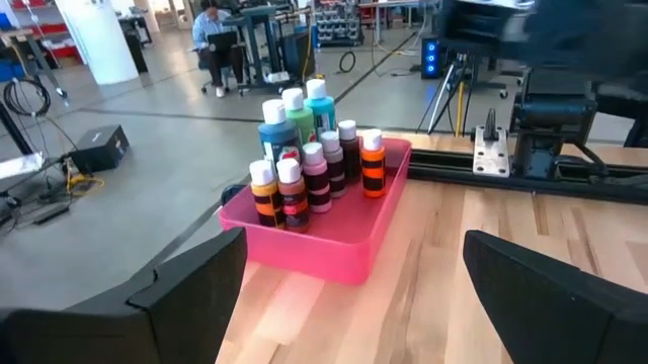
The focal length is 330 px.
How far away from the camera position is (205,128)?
325.3cm

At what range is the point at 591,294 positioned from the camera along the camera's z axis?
63 millimetres

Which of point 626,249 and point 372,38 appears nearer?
point 626,249

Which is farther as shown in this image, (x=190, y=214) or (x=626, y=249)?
(x=190, y=214)

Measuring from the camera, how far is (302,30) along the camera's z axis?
4299mm

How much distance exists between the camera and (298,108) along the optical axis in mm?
446

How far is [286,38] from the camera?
4.09 meters

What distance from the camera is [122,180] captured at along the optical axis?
249.5 cm

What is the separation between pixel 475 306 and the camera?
0.32 m

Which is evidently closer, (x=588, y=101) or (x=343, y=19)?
(x=588, y=101)

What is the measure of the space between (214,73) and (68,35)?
339.3 centimetres

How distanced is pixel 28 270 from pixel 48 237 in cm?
30.0

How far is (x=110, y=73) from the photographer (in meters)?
5.14

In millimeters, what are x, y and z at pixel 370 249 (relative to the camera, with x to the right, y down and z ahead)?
(43, 65, 331)

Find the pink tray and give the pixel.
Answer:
(348, 243)

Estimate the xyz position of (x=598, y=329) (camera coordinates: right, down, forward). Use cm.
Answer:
(5.0, 2.7, 6.0)

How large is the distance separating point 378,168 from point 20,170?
3092 millimetres

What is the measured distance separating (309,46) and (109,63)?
3.27 metres
